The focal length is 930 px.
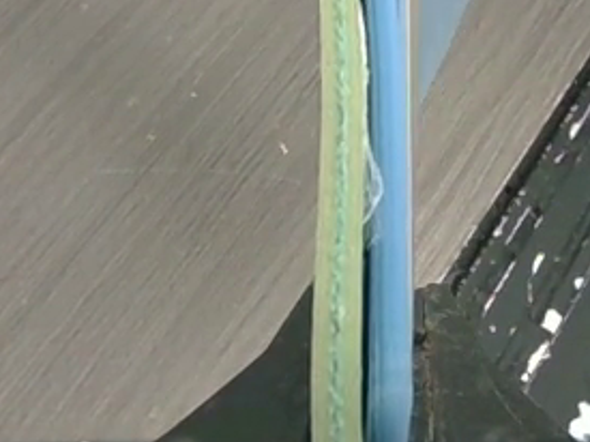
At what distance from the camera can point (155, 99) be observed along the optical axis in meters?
0.516

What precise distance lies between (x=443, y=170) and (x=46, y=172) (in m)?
0.218

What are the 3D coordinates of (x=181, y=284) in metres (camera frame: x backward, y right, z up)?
(-0.489, -0.057, -0.032)

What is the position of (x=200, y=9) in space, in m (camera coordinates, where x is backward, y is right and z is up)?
(-0.538, -0.053, 0.122)

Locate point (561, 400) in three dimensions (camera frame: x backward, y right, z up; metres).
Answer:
(-0.502, 0.147, -0.098)

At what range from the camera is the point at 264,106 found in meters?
0.526

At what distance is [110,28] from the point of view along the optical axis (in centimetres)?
52.4

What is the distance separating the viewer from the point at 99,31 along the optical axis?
52.3 centimetres

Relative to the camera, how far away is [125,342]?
0.476 metres

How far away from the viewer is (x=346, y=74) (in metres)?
0.088

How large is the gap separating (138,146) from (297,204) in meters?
0.091

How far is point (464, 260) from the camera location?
520 millimetres

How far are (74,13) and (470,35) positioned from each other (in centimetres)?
23.4

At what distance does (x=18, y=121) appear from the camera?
50.0 centimetres

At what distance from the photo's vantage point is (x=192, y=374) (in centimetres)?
47.7

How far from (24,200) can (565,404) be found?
307mm
